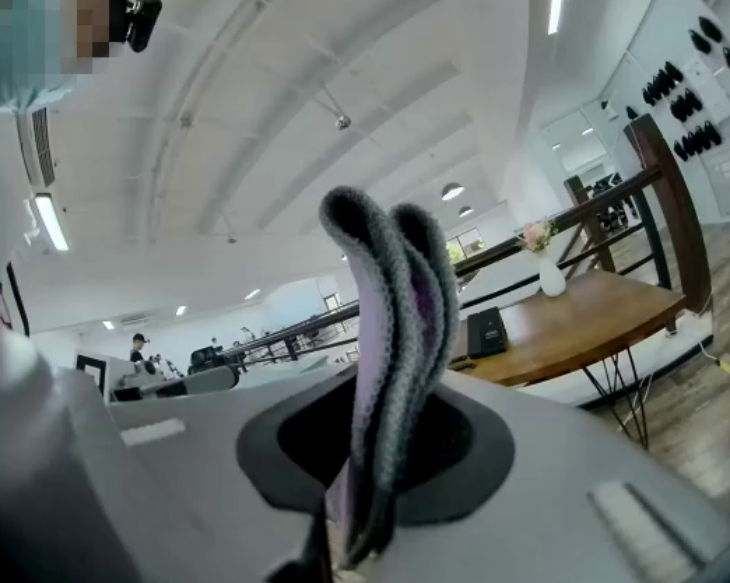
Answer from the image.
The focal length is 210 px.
The z-distance from the camera to point 313,113 is 9.1 ft.
The distance of point 255,209 from point 453,74 is about 16.8 ft.
In this photo, of point 365,238 and point 255,209, the more distant one is point 255,209.
The z-distance from the camera to point 421,157 is 14.9 ft.
The range from the camera to point 235,190 is 12.5 ft.
Checking point 453,74 against point 434,329, the farther from the camera turns out to be point 453,74.
Measured point to point, point 235,190 and point 313,113 are 7.6 ft apart.
